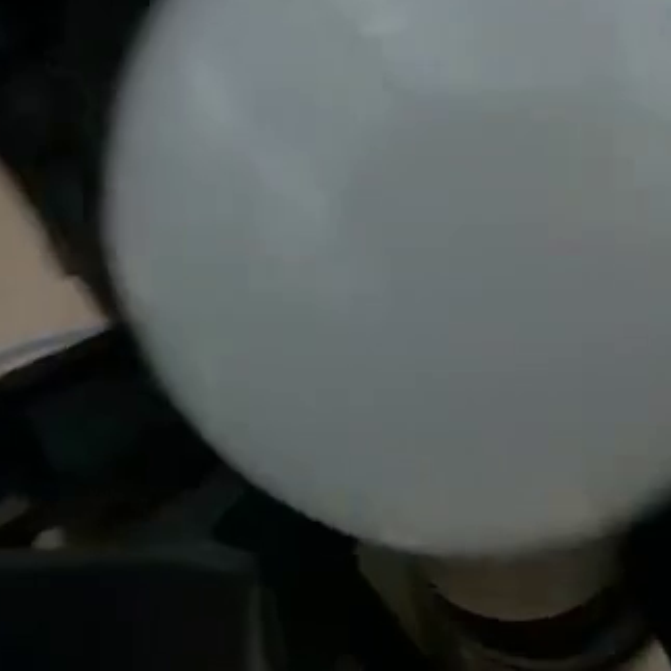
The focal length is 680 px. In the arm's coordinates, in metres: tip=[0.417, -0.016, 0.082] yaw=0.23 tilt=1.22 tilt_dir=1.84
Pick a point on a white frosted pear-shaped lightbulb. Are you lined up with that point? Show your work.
White frosted pear-shaped lightbulb: at (460, 215)
Spot straight below the gripper: (497, 632)
Gap right in the image ≈ -0.002 m
Gap up in the image ≈ -0.022 m (as if seen from straight overhead; perspective puts the point's pixel above the landing spot)
Image right, in the arm's axes = (cos(yaw), sin(yaw)) = (cos(0.23), sin(0.23)) = (0.974, 0.228)
Image up, in the arm's axes = (-sin(yaw), cos(yaw)) = (-0.228, 0.974)
Move = gap right × image right + gap up × image up = -0.002 × (0.974, 0.228) + (-0.022) × (-0.228, 0.974) = (0.003, -0.022) m
New position = tip + move = (0.417, -0.016) + (0.003, -0.022) = (0.420, -0.038) m
Length of the move = √(0.003² + (-0.022)²) = 0.022 m
Lined up (within 0.02 m)? 0.022 ≥ 0.02, so no
